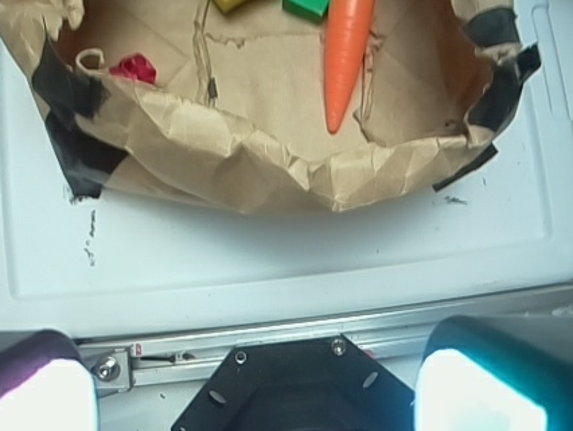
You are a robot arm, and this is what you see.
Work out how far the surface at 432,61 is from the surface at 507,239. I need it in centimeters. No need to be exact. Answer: 12
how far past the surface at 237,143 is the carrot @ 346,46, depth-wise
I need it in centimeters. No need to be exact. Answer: 11
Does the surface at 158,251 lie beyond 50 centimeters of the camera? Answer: No
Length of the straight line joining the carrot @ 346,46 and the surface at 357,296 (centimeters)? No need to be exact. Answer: 15
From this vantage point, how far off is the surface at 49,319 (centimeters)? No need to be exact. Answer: 26
